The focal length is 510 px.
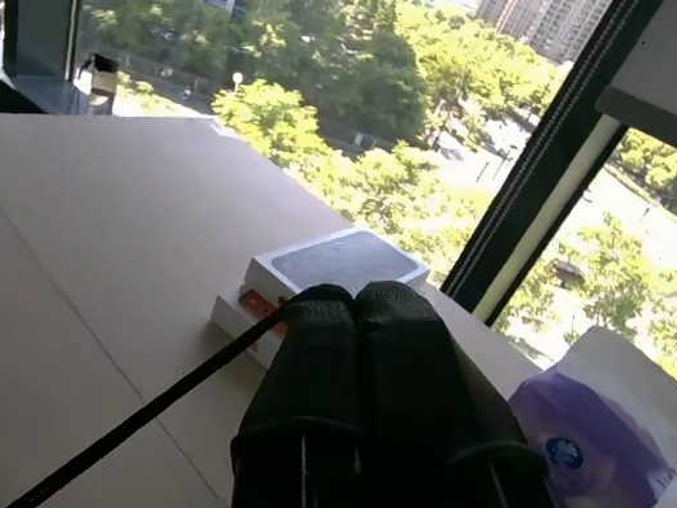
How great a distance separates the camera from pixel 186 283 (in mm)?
447

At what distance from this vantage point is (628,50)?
0.818 m

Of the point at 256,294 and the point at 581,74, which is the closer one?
the point at 256,294

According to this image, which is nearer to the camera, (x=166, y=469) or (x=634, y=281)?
(x=166, y=469)

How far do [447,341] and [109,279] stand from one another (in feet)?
1.311

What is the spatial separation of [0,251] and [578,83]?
88.3 centimetres

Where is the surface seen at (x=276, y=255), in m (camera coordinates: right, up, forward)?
(-0.052, -0.002, 0.429)

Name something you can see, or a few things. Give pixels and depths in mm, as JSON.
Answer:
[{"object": "purple tissue pack", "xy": [607, 446], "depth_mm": 410}]

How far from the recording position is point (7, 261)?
0.387m

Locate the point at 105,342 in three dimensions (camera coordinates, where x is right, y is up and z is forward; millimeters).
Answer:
(-167, -64, 360)

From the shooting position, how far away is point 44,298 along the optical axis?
0.373 m

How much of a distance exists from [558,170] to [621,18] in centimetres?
25.2

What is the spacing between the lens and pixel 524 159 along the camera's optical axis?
1.003 metres

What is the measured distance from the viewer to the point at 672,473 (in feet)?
1.275

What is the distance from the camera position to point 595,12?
90.4 centimetres

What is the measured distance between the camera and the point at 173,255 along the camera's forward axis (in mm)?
474

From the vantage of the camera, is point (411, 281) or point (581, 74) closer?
point (411, 281)

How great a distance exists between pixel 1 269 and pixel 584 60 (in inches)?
35.06
